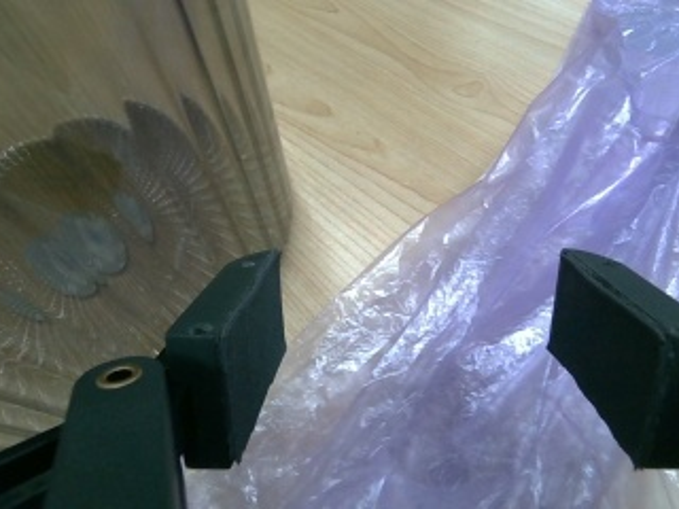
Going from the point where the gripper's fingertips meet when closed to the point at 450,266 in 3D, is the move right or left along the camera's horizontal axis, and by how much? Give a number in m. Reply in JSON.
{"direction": "right", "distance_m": 0.023}

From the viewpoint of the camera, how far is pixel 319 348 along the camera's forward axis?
0.160 m

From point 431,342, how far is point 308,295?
4.8 cm

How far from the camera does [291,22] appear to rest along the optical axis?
0.900 feet

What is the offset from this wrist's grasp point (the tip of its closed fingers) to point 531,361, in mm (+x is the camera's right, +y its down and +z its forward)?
(44, 29, 34)

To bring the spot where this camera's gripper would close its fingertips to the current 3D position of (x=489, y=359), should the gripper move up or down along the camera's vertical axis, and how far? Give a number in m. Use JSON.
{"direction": "down", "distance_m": 0.028}

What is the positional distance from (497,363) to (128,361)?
0.375 feet

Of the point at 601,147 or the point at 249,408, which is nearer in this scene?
the point at 249,408

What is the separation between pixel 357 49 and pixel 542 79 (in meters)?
0.099

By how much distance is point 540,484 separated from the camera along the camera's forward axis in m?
0.127

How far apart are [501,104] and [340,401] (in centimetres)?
15.5

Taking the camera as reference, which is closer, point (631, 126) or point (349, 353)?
point (349, 353)

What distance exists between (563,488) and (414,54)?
0.211 m

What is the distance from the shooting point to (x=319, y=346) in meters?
0.160

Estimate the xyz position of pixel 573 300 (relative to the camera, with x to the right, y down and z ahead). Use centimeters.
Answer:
(4.6, 0.9, 8.7)

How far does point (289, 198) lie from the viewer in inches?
7.04

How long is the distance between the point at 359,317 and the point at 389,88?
12.6 centimetres

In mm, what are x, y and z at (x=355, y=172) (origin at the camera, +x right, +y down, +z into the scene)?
(7, -36, 202)

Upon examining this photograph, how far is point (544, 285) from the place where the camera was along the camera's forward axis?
15.9cm

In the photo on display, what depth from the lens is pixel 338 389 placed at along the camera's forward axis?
0.151 meters

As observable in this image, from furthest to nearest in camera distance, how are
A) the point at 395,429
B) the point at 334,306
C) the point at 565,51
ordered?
the point at 565,51 → the point at 334,306 → the point at 395,429

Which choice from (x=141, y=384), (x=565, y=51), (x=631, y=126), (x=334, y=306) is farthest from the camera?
(x=565, y=51)

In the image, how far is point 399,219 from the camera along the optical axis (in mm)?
184

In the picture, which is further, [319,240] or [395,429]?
[319,240]

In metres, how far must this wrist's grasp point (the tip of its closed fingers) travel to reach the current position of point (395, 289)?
0.057

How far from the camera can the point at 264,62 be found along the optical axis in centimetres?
25.6

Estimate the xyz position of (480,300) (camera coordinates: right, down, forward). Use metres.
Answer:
(0.050, 0.016, 0.160)
